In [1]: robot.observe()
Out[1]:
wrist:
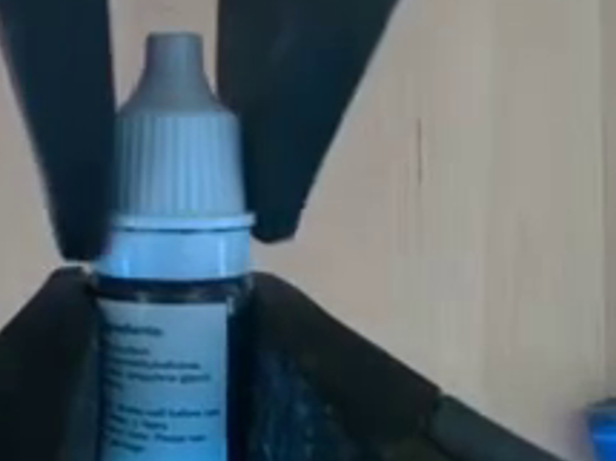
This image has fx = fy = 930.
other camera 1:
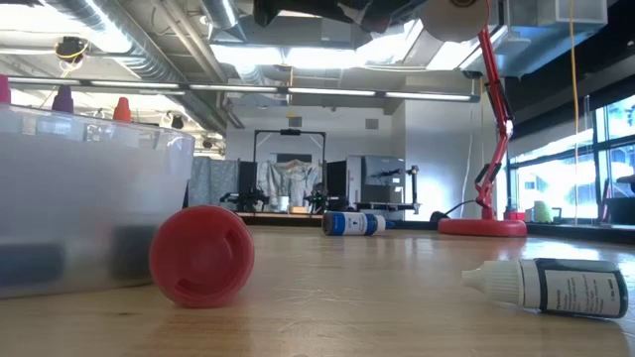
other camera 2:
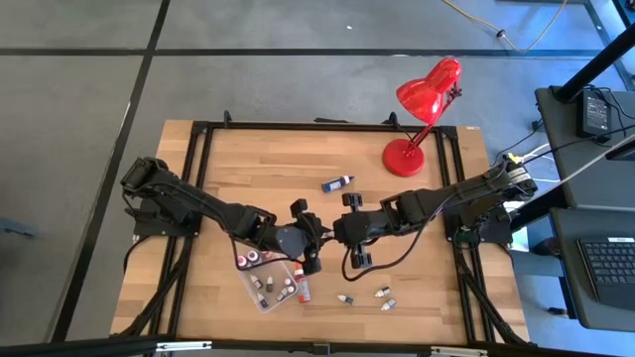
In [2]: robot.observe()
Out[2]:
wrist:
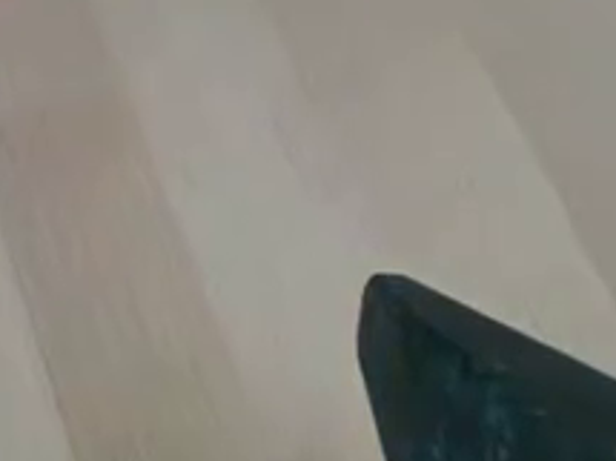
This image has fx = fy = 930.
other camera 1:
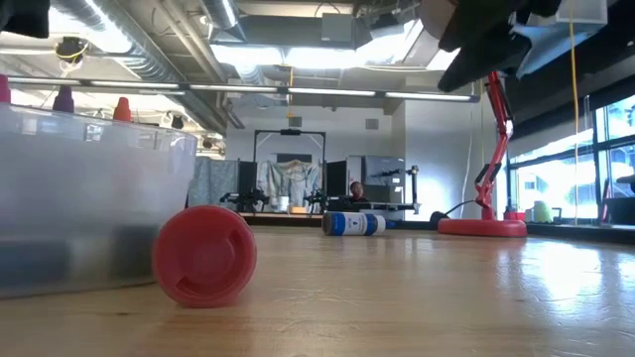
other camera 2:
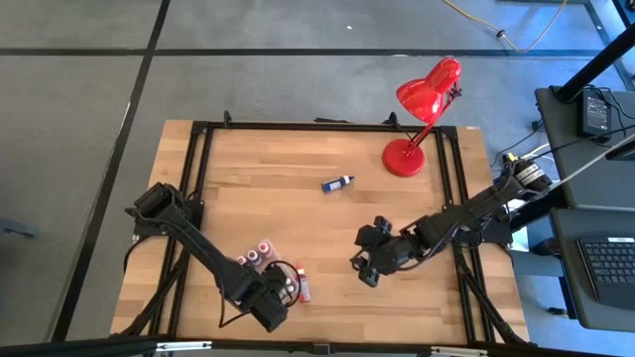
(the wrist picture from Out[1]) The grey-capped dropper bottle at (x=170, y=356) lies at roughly 0.093 m from the camera.
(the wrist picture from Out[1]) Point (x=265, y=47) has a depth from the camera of 0.094 m.
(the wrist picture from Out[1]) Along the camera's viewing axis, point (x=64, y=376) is 0.078 m out.
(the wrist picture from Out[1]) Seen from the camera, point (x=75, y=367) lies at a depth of 0.080 m.
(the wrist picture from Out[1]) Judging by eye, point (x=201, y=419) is 0.095 m from the camera.
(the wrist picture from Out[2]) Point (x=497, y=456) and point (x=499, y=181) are 0.186 m apart.
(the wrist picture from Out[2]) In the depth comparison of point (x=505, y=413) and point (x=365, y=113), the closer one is point (x=505, y=413).
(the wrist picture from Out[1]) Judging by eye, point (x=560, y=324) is 0.368 m from the camera.
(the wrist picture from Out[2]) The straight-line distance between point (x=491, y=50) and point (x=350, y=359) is 0.094 m.
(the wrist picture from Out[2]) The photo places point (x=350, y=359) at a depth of 0.250 m.
